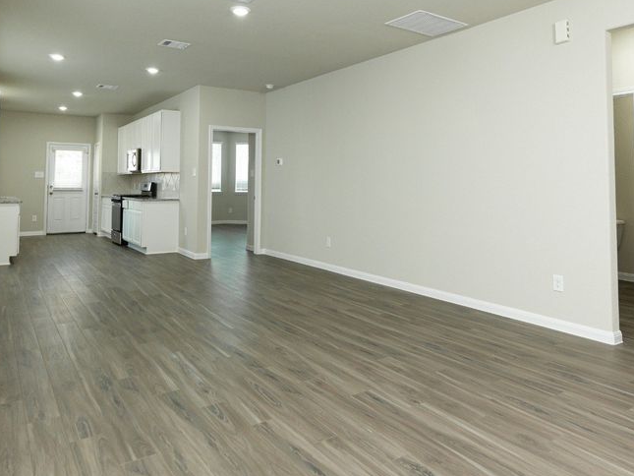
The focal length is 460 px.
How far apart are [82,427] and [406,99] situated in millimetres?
4302

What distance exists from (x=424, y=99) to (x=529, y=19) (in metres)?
1.23

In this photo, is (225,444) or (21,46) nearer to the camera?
(225,444)

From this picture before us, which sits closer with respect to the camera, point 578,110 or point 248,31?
point 578,110

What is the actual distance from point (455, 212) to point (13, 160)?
30.3 ft

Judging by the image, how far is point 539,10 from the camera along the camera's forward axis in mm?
3849

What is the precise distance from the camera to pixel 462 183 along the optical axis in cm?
450

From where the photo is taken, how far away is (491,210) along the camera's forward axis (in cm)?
425

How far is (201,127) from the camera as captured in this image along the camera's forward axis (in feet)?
22.8

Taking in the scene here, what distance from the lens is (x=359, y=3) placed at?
3.84 metres

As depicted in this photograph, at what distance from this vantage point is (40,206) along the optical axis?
9.93 meters

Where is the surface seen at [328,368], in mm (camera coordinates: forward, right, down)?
(2896, 70, 799)

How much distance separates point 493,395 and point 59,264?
6060 mm

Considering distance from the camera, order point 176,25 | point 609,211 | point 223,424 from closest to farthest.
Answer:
point 223,424 → point 609,211 → point 176,25

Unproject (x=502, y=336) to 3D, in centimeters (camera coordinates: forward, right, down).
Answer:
(358, 141, 75)

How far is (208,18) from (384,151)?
236cm

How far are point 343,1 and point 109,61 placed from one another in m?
3.38

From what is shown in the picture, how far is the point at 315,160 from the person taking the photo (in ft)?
21.3

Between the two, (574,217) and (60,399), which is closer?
(60,399)

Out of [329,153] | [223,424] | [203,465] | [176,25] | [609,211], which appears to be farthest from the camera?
[329,153]

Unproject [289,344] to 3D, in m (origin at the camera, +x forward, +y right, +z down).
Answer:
(3.32, -0.20, 0.75)

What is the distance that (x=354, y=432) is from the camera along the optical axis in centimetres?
214

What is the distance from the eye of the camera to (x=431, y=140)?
4.81 meters
